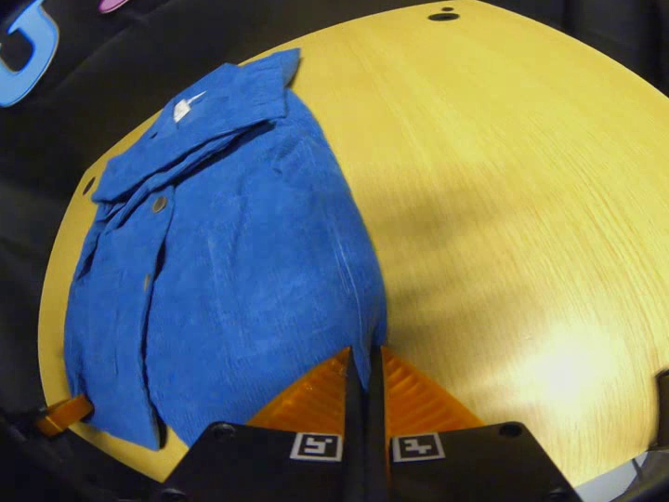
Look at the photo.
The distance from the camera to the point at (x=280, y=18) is 38.3 cm.
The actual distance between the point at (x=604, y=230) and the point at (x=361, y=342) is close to 17.0 cm.
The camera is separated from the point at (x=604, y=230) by 12.9 cm.
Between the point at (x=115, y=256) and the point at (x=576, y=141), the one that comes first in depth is the point at (x=576, y=141).
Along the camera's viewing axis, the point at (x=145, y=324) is 21.2 cm out.
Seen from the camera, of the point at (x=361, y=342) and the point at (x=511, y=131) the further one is the point at (x=511, y=131).
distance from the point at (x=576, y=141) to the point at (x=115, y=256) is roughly 47.8 cm
